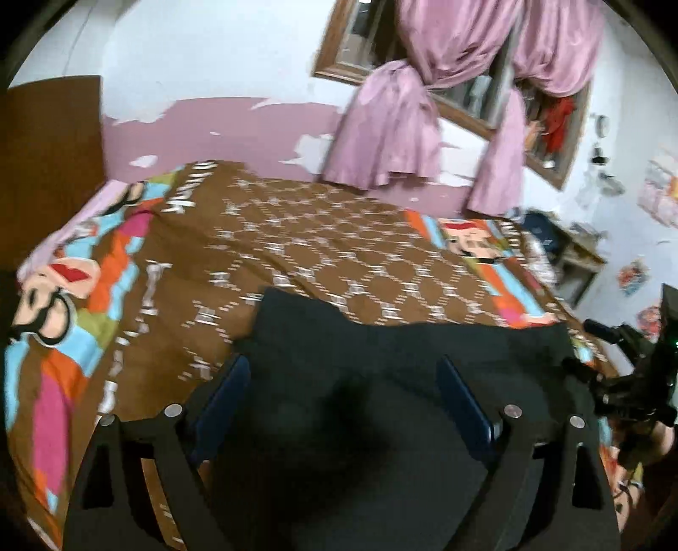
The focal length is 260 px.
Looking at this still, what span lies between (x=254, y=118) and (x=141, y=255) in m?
0.669

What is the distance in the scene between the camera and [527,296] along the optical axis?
2.513 feet

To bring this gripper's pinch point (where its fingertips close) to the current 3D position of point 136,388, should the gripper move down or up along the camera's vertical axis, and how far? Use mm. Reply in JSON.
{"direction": "down", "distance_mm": 82}

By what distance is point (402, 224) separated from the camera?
2.419ft

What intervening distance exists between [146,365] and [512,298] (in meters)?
0.960

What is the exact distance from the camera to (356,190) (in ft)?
3.363

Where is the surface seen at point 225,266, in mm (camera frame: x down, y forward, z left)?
(-34, 401, 190)

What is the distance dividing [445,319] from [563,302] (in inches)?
35.20

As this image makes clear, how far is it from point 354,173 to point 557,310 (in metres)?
1.008

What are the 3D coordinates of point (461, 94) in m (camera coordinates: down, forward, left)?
(-0.911, 0.886, -0.574)

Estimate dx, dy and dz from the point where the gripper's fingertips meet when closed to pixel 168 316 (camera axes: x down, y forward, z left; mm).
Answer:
(6, 173, 239)

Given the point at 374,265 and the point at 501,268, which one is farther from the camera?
the point at 501,268

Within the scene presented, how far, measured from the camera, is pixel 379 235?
2.201 ft

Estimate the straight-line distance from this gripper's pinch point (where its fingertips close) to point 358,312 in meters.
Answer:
0.303

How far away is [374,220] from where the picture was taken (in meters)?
0.793

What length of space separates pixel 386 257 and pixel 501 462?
519 mm

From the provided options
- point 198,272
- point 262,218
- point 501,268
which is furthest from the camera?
point 501,268

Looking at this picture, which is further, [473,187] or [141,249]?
[473,187]

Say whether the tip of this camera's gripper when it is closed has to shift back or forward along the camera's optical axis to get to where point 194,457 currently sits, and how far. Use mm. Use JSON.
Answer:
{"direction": "back", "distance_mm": 74}

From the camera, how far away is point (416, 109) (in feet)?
2.677

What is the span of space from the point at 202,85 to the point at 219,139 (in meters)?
0.242

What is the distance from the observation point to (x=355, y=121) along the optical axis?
2.707ft

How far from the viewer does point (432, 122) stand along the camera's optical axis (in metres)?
0.878

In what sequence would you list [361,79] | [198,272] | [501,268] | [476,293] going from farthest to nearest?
1. [501,268]
2. [361,79]
3. [476,293]
4. [198,272]

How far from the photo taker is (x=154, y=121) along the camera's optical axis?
654mm

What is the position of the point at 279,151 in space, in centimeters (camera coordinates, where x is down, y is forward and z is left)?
(-51.9, 88.8, 23.6)

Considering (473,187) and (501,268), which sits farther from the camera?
(473,187)
